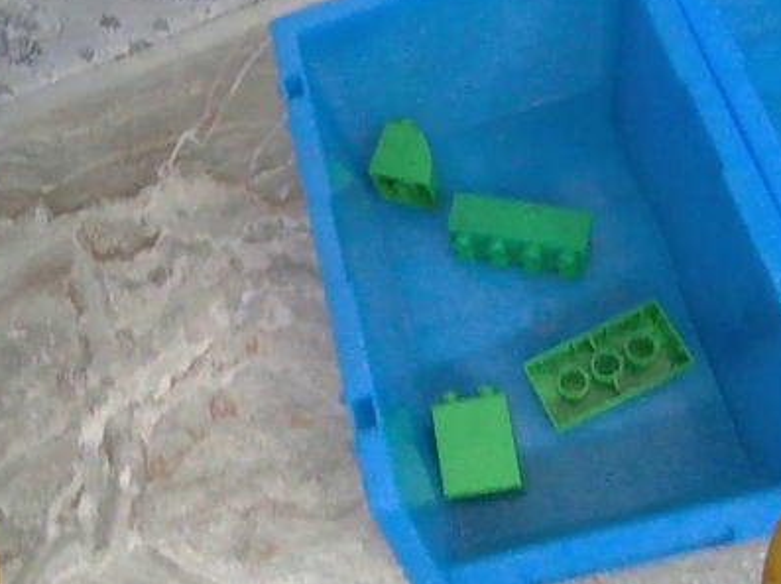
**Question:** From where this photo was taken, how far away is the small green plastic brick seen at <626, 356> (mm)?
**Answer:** 328 millimetres

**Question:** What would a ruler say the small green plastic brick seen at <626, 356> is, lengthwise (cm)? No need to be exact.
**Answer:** 6 centimetres

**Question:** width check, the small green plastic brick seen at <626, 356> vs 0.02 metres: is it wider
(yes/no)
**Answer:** Yes

